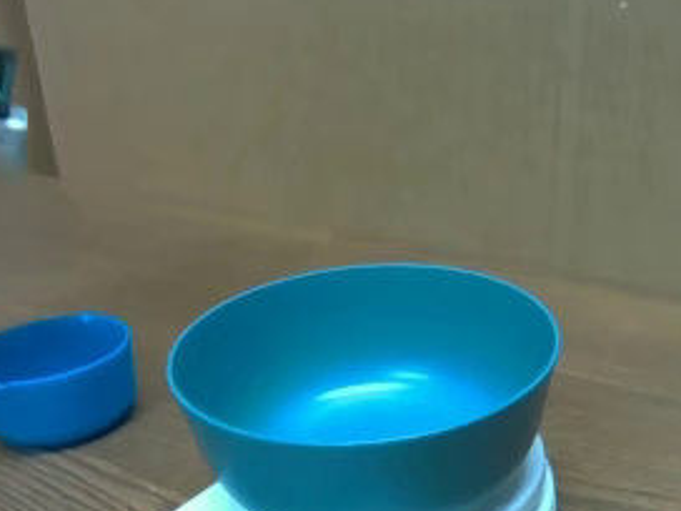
Give me the depth of the bowl located at 364,407. Tell me briefly.
=> Close to 422 millimetres.
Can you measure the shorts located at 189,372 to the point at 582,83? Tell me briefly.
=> I can't tell, because I don't see any shorts.
